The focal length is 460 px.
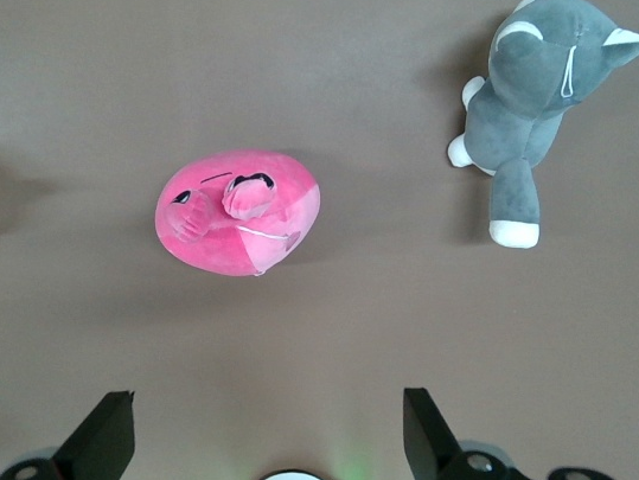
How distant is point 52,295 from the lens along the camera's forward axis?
2.056ft

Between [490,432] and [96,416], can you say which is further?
[490,432]

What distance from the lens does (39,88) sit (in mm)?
558

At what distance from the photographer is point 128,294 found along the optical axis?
63.1 centimetres

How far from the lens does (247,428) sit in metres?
0.69

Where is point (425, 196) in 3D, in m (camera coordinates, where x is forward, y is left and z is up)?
(0.613, -0.139, 0.058)

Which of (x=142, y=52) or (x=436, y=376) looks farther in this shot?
(x=436, y=376)

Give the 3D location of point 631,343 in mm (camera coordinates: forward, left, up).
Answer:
(680, -449, -148)

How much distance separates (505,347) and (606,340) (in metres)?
0.14

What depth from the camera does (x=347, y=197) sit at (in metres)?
0.61

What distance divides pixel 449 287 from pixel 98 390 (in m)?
0.53

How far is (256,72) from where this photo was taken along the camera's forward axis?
1.857 ft

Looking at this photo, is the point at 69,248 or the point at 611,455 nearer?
the point at 69,248

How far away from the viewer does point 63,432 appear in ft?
2.23

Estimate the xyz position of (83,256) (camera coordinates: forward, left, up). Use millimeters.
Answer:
(614, 325, -23)

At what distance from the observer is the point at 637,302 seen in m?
0.66

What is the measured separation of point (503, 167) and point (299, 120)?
0.823ft

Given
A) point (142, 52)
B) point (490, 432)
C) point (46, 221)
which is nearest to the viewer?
point (142, 52)

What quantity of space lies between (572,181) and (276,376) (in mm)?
486

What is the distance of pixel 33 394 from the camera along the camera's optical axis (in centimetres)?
66.3

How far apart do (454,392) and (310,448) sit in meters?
0.23

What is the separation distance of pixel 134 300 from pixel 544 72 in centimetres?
56.8

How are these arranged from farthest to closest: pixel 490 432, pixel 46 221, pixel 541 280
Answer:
1. pixel 490 432
2. pixel 541 280
3. pixel 46 221
